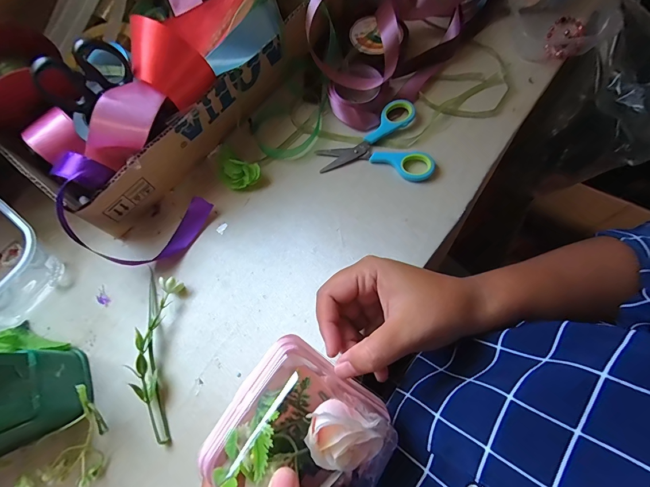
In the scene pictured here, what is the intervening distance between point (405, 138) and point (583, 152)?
0.981 feet

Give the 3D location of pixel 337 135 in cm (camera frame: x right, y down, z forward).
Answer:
(1.3, -11.5, 36.2)

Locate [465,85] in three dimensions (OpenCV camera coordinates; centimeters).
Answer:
(15.8, -17.7, 38.1)

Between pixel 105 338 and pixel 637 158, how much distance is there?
0.639 metres

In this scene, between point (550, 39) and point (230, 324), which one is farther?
point (550, 39)

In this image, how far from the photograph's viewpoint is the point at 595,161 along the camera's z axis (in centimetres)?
46.5

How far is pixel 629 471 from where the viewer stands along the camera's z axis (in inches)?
6.16

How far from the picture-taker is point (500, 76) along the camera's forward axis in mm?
378

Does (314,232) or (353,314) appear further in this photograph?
(314,232)

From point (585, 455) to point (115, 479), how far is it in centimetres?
32.3

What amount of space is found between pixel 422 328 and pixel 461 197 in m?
0.170

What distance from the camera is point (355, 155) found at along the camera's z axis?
1.152ft

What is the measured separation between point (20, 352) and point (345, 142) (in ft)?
1.076

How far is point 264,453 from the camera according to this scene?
0.576 ft

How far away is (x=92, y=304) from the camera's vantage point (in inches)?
12.47

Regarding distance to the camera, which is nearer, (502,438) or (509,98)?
(502,438)

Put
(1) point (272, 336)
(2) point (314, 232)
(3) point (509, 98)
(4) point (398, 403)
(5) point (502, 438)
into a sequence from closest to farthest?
(5) point (502, 438) < (4) point (398, 403) < (1) point (272, 336) < (2) point (314, 232) < (3) point (509, 98)

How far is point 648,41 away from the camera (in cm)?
41.4

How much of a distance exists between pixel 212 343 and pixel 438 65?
1.233 feet

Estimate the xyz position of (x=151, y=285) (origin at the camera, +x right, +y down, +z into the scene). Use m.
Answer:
(-0.164, 0.039, 0.321)

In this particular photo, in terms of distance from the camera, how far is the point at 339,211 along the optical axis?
331 mm

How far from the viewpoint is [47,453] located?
269 millimetres

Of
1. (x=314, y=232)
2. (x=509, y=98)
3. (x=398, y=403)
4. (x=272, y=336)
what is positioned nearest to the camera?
(x=398, y=403)
